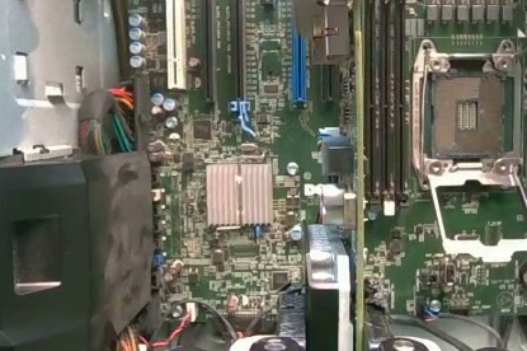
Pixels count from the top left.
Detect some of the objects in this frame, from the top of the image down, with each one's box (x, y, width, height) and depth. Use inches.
blue expansion slot: [291, 23, 16, 81]; 13.2 in
silver heatsink: [206, 163, 67, 65]; 13.5 in

